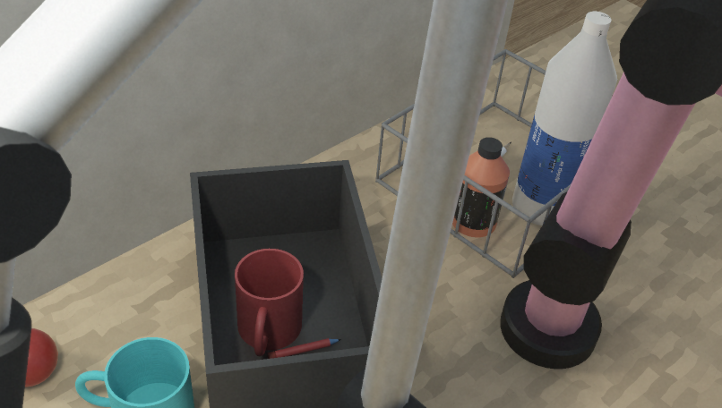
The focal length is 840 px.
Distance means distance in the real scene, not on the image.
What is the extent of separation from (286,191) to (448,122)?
0.588 metres

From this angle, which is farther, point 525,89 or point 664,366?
point 525,89

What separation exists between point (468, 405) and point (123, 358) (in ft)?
1.273

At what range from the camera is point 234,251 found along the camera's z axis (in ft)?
3.628

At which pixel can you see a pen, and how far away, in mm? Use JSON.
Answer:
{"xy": [302, 348], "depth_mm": 991}

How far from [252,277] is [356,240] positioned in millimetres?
133

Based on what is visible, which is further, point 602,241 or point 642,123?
point 602,241

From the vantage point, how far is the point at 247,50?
141.5 centimetres

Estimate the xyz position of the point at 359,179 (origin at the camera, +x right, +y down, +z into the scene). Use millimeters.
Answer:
(-2, -36, 1229)

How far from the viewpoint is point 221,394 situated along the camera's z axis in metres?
0.858

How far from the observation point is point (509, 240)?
3.804ft

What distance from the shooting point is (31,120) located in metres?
0.313

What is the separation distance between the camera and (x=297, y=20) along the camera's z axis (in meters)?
1.456

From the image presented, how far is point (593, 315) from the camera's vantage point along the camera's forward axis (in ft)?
3.369

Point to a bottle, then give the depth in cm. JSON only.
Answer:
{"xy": [566, 115], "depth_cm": 105.3}

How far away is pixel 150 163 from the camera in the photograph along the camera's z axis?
1.409 m

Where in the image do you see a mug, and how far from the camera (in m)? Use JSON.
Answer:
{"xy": [144, 381], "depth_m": 0.945}

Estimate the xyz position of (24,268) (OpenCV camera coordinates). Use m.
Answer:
(-0.541, 0.104, 1.352)

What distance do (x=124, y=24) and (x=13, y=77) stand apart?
45mm
